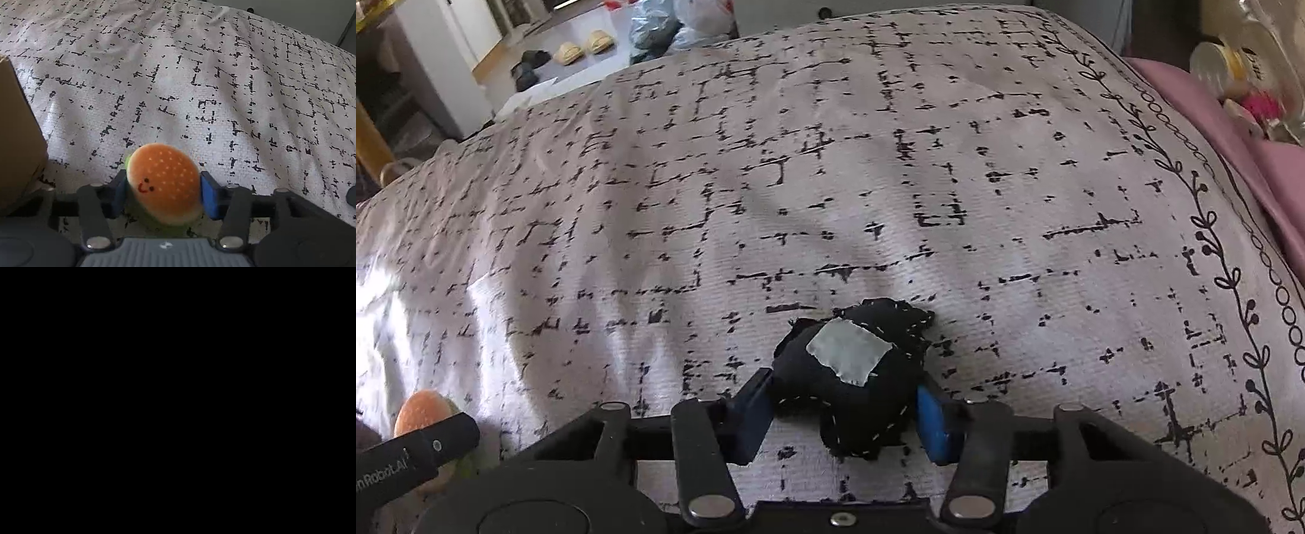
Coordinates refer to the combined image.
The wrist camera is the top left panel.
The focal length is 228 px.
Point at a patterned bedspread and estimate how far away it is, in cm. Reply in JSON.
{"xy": [198, 64], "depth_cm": 24.0}
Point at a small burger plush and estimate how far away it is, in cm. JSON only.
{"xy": [164, 186], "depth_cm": 12.2}
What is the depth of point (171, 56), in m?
0.245
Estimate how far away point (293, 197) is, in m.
0.085
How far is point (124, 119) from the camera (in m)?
0.188
